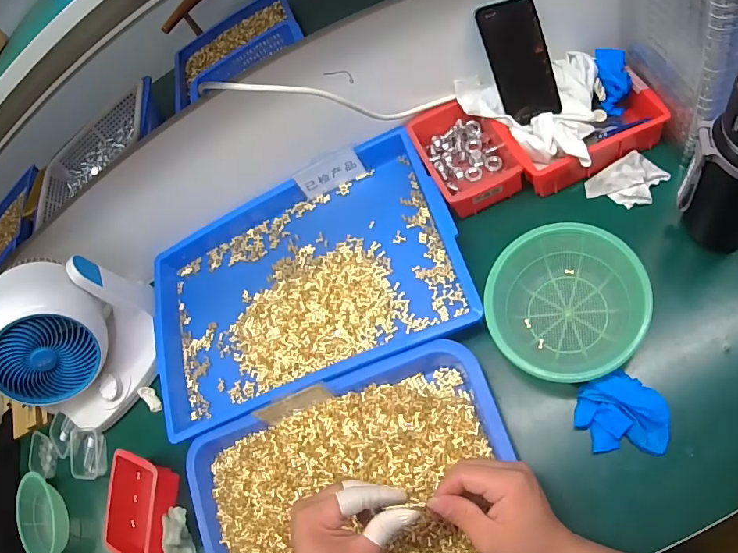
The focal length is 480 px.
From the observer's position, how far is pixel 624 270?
43.6 cm

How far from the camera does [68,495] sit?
644mm

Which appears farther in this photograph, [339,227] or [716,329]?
[339,227]

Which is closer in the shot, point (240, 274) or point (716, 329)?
point (716, 329)

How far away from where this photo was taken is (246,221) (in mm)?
680

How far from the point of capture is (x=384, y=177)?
2.070 feet

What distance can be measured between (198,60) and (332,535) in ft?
3.311

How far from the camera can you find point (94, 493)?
634 mm

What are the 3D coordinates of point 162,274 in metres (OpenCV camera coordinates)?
(-0.315, -0.007, 0.678)

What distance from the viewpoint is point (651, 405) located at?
0.387m

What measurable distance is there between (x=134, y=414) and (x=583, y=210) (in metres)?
0.680

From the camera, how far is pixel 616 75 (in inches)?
19.40

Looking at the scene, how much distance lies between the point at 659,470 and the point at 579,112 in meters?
0.423

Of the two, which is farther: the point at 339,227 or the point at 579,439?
the point at 339,227

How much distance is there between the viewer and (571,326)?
466mm

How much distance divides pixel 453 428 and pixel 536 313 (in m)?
0.152

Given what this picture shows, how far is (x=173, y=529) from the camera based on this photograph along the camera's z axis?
1.635 ft

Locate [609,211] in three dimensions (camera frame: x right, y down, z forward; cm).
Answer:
(28.1, -8.1, 51.4)

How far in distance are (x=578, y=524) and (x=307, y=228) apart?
1.612 feet

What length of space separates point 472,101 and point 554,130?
0.375ft

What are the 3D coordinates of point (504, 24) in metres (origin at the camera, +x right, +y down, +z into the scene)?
(0.141, -0.291, 0.476)
